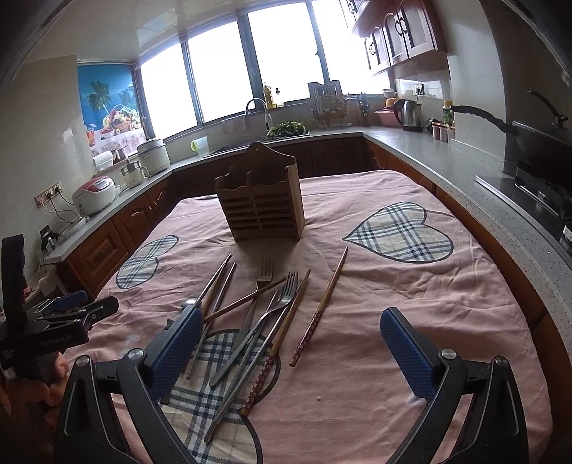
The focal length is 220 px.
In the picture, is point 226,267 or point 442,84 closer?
point 226,267

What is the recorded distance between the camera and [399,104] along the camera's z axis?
1.160 meters

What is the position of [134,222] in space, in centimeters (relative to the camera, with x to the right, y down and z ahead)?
(-97.4, -14.1, 112.4)

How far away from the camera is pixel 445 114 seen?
34.65 inches

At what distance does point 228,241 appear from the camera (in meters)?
0.466

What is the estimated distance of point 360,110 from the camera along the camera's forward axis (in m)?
1.471

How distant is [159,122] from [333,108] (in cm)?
194.5

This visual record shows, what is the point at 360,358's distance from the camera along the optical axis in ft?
0.666

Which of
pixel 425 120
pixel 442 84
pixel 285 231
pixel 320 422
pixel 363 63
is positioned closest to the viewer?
pixel 320 422

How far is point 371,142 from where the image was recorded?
109.2 cm

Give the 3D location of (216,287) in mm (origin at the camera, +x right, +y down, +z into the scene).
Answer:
(-122, 70, 341)

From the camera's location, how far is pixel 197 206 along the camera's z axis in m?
0.689

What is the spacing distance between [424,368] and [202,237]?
512mm

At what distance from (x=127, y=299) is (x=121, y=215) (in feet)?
3.230

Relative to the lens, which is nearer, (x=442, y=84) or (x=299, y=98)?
(x=442, y=84)

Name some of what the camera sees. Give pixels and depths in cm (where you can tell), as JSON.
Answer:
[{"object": "kettle", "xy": [409, 114], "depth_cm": 112.7}, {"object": "sink", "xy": [229, 147]}, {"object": "pink tablecloth", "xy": [411, 303], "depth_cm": 24.0}, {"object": "wooden utensil holder", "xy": [263, 203], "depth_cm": 39.3}]

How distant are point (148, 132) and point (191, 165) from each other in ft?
4.119

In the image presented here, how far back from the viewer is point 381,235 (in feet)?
1.247
